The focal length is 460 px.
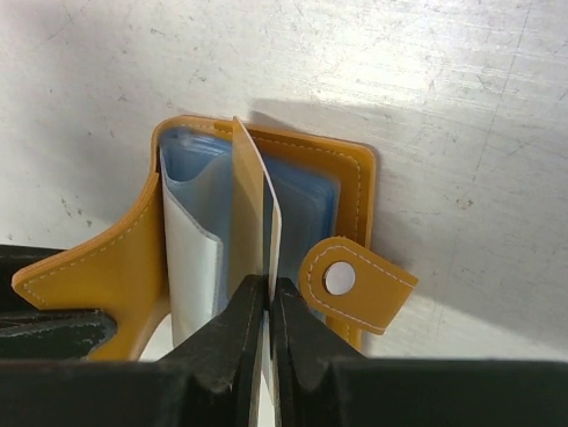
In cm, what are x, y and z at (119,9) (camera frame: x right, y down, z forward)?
(-5.6, -6.9, 15.6)

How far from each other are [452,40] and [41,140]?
0.637ft

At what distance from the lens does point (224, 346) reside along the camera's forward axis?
0.086 meters

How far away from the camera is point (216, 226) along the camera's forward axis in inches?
6.67

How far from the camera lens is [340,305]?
145mm

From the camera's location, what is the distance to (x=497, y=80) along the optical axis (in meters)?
0.108

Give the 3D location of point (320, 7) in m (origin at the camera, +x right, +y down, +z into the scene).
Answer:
(0.010, -0.054, 0.121)

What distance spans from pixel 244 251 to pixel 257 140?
0.037 m

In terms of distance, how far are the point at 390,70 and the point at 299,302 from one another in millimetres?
64

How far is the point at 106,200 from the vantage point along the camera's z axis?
0.217 meters

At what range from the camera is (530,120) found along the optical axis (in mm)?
109

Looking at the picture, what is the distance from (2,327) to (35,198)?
0.444 feet

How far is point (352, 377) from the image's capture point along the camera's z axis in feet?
0.110

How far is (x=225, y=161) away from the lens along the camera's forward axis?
0.509ft

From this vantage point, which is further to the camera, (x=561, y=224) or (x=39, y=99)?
(x=39, y=99)

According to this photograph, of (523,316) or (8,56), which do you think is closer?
(523,316)

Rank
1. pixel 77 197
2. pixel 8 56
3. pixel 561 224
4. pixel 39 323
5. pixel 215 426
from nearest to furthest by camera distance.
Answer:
pixel 215 426 → pixel 561 224 → pixel 39 323 → pixel 8 56 → pixel 77 197
